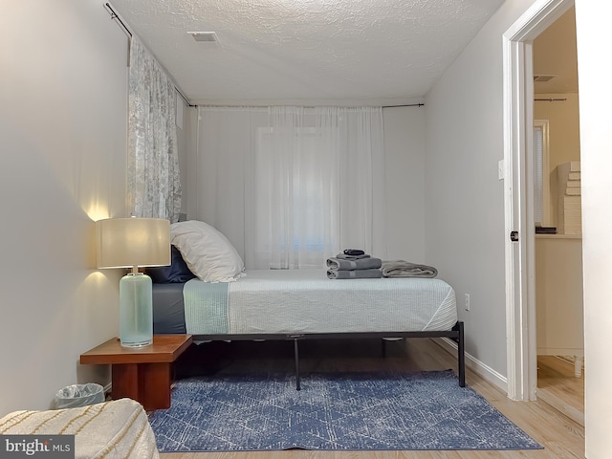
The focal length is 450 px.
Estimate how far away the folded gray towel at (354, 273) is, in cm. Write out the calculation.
Opposite edges: (326, 274), (382, 273)
Actual size ~ 38.9 cm
Size in the image = sqrt((382 - 326)**2 + (274 - 273)**2) = 56 px
Depth = focal length * actual size / size in the image = 450 * 38.9 / 56 = 312.6 cm
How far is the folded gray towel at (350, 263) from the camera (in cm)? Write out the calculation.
Opposite edges: (326, 264), (382, 263)
Actual size ~ 39.7 cm
Size in the image = sqrt((382 - 326)**2 + (264 - 263)**2) = 56 px
Depth = focal length * actual size / size in the image = 450 * 39.7 / 56 = 319.0 cm
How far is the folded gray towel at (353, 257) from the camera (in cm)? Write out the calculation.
Opposite edges: (336, 256), (370, 256)
Actual size ~ 26.0 cm
Size in the image = 370 - 336 = 34 px
Depth = focal length * actual size / size in the image = 450 * 26.0 / 34 = 344.1 cm
